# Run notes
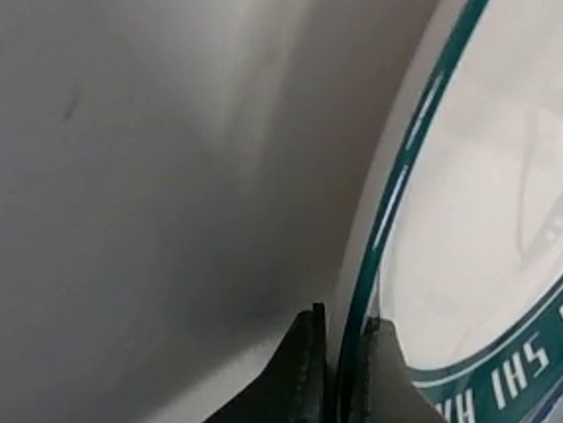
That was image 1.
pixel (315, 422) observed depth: 9.2 centimetres
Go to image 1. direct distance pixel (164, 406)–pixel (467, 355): 10.8 centimetres
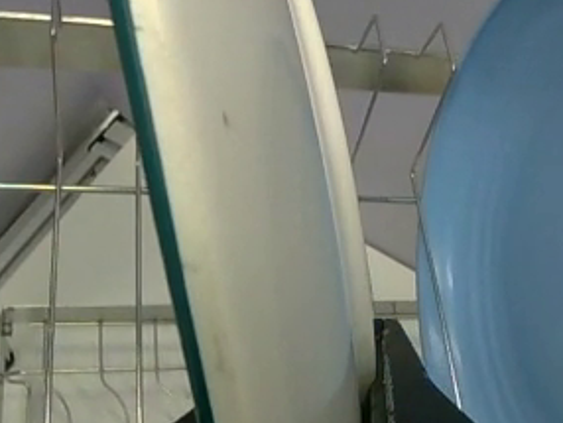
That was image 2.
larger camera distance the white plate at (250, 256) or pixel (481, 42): pixel (481, 42)
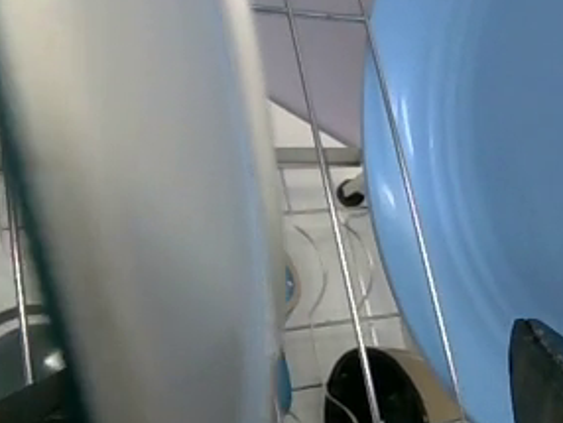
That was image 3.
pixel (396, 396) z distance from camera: 47.0 centimetres
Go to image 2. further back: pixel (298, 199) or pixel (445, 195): pixel (445, 195)
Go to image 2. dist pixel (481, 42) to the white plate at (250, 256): 22.6 centimetres
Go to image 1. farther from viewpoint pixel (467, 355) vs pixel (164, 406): pixel (467, 355)
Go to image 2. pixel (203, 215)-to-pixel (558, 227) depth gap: 19.3 centimetres
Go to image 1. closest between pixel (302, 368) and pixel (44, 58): pixel (44, 58)
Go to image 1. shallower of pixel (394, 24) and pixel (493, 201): pixel (394, 24)
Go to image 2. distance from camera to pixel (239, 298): 6.9 centimetres
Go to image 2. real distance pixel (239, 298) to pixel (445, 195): 25.6 centimetres
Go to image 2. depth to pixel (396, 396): 9.9 centimetres
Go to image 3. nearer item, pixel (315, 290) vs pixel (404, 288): pixel (404, 288)
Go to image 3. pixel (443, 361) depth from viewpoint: 23.7 centimetres
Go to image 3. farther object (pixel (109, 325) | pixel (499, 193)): pixel (499, 193)
